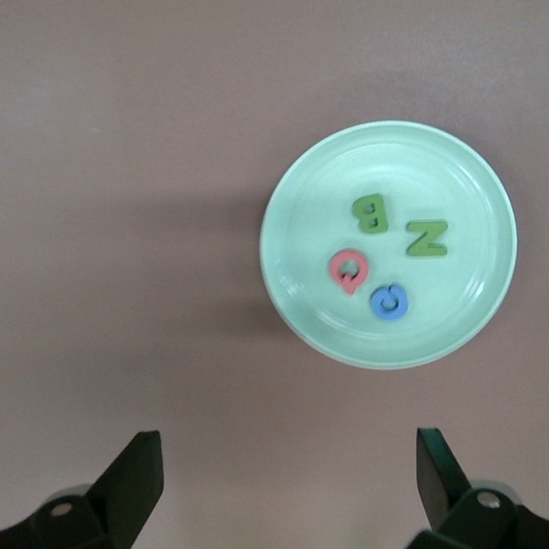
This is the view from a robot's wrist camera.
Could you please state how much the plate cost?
The price of the plate cannot be determined from the photo.
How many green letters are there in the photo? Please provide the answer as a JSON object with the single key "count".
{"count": 2}
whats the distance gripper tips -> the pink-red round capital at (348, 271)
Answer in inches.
8.5 inches
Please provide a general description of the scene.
A round, pale green plate holding several small, colourful letters rests on a plain, brownish surface. Two dark gripper fingers are visible at the bottom corners of the view, and the rest of the surface is empty.
